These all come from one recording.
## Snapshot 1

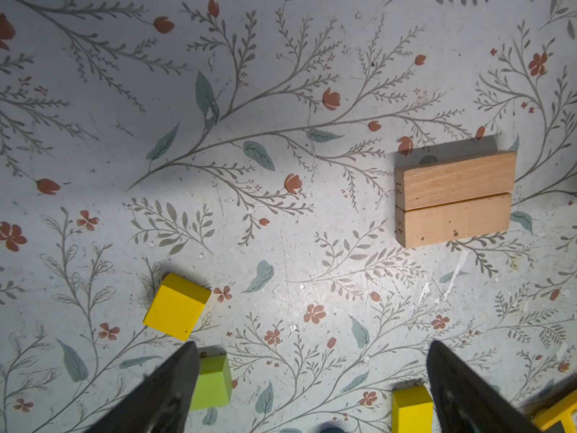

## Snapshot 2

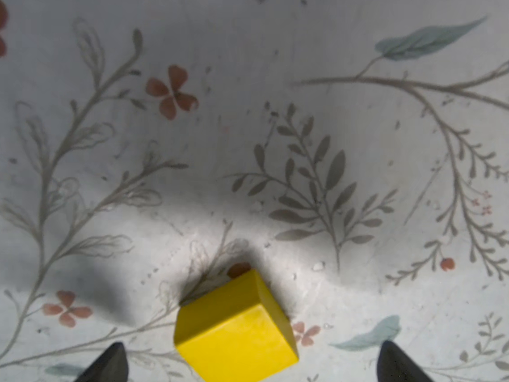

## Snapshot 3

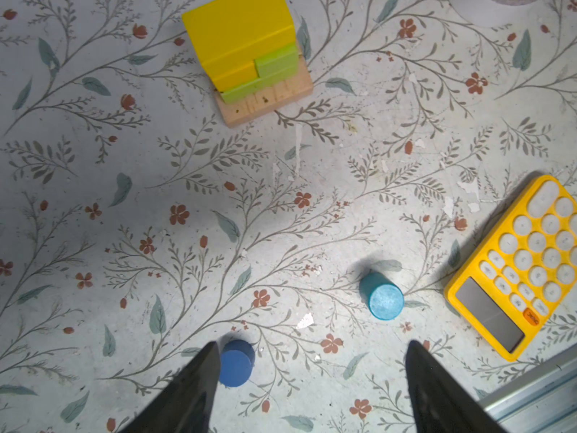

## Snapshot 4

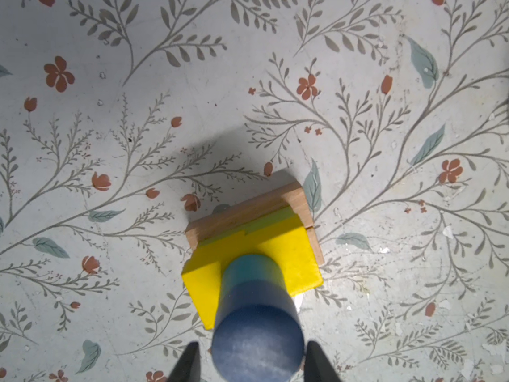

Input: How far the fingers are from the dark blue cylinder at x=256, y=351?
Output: I'd put it at 4 mm.
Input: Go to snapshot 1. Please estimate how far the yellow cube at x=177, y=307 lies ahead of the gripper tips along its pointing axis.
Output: Close to 55 mm.
